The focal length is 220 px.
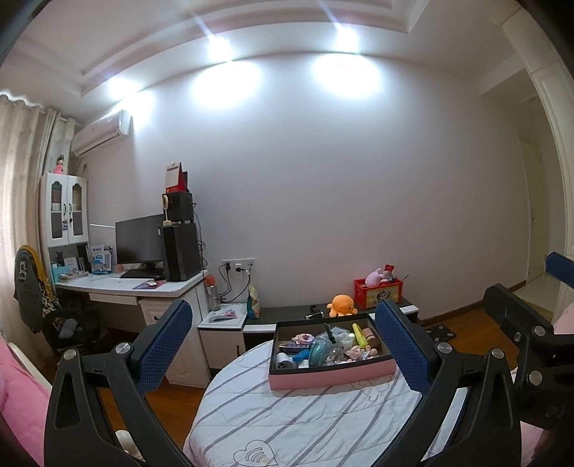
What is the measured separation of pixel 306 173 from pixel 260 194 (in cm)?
36.4

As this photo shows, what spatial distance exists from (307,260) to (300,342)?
1.075m

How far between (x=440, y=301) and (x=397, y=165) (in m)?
1.285

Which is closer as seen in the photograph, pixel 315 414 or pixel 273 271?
pixel 315 414

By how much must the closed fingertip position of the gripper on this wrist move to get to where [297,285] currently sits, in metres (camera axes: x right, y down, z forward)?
(0.121, 0.331, 1.481)

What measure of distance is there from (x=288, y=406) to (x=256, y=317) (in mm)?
1138

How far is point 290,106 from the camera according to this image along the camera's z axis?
1.532 metres

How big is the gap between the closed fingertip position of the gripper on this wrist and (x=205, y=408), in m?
0.393

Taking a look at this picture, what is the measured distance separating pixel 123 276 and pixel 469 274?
311.7cm

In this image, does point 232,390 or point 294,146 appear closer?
point 232,390

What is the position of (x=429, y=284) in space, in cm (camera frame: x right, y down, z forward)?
(128.3, 41.7, 158.1)

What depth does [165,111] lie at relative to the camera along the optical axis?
61.53 inches

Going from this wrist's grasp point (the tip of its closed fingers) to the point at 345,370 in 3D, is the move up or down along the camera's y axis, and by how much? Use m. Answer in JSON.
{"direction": "down", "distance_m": 0.241}

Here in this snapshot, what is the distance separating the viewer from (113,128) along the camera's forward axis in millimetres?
1431

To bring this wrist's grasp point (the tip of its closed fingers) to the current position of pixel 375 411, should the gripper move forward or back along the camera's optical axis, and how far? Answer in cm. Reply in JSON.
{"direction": "forward", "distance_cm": 15.0}

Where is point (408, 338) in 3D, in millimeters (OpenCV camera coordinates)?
(52, 42, 73)

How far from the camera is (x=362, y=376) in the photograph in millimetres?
380

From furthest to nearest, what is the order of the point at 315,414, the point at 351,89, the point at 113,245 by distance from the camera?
the point at 113,245 > the point at 351,89 > the point at 315,414

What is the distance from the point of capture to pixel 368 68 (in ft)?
4.836

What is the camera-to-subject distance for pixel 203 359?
4.077 feet

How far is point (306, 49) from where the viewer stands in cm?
143.9

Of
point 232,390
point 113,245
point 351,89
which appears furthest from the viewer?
point 113,245

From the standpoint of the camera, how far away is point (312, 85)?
151.2 cm

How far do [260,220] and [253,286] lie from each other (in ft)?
1.623

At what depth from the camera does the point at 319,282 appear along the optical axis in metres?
1.606

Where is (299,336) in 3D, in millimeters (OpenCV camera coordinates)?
(50, 275, 564)
